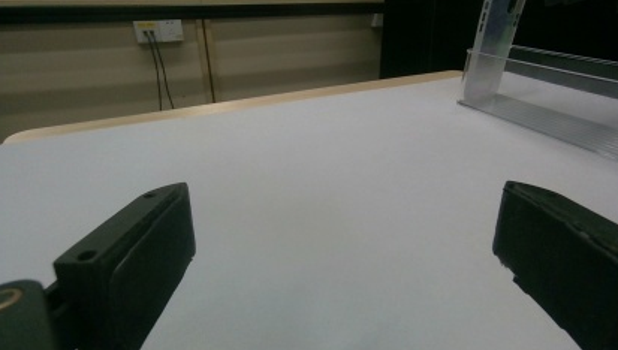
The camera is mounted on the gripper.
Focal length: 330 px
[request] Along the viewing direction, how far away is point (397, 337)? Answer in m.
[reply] 0.16 meters
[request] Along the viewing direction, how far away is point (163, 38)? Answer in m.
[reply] 1.28 meters
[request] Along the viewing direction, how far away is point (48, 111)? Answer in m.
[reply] 1.21 meters
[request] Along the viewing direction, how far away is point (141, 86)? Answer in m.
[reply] 1.32 meters
